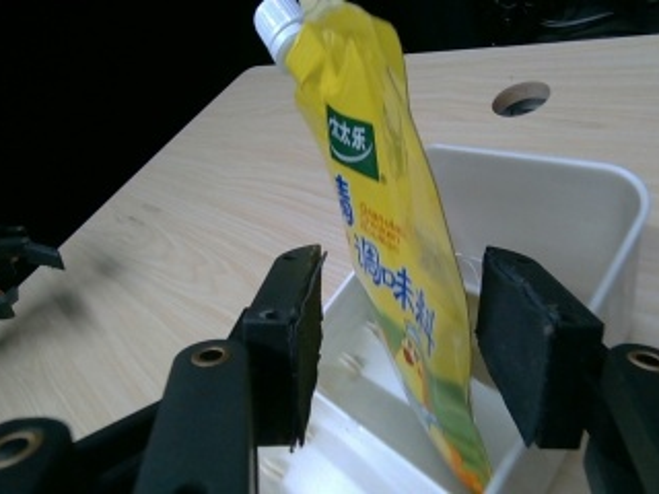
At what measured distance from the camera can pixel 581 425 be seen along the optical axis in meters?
0.07

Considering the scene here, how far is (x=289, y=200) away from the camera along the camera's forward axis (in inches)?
17.84

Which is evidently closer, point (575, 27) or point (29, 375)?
point (29, 375)

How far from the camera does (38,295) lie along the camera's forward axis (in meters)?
0.61

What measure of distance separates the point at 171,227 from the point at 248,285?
0.19 metres

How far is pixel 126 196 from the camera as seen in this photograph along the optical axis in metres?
0.68

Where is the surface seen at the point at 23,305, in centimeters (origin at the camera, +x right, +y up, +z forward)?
(-40.3, -7.8, 61.4)

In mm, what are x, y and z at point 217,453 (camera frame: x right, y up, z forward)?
(-13, -23, 51)

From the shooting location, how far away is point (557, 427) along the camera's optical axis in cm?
7.2

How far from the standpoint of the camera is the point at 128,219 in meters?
0.62

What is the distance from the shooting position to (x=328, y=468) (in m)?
0.25

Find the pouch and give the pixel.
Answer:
(375, 194)

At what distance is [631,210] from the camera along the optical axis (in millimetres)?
174

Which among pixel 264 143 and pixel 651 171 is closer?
pixel 651 171

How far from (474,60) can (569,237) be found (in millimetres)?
305

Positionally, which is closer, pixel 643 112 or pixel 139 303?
pixel 643 112
